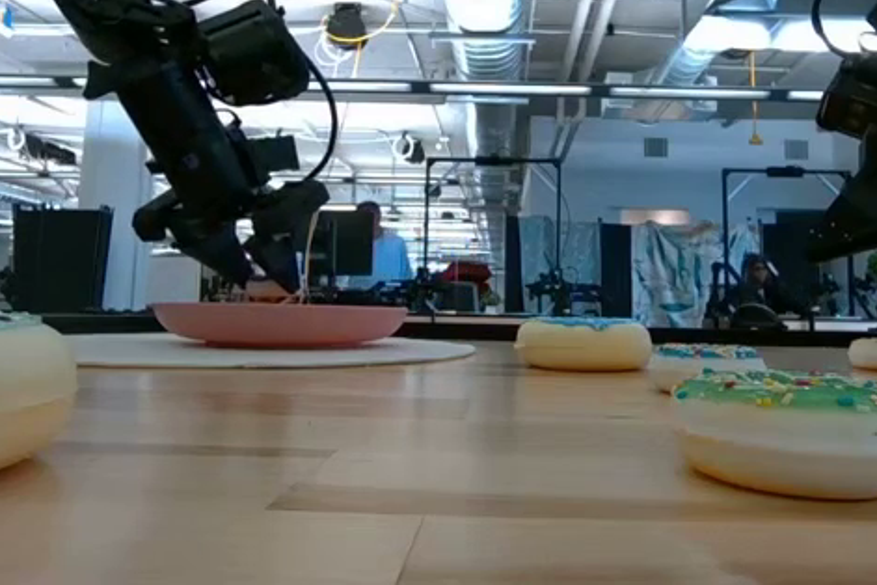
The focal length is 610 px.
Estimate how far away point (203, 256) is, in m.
0.52
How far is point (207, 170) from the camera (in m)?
0.47
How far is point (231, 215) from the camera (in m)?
0.49
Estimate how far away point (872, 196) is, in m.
0.38
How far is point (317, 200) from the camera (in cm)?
47.2
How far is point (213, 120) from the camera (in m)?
0.47
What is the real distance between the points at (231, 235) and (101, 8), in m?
0.20
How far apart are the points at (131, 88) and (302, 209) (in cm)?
14.2
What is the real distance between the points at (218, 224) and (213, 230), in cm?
0.8
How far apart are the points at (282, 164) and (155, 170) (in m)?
0.10
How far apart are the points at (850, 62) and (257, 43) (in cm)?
42.2
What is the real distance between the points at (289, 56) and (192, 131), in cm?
9.2
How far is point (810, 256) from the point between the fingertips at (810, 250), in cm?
1.2
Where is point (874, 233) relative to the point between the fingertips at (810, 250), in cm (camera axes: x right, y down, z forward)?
4.7, -1.1, 0.8
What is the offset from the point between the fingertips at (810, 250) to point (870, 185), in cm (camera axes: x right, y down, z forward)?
2.6, -4.1, -2.1
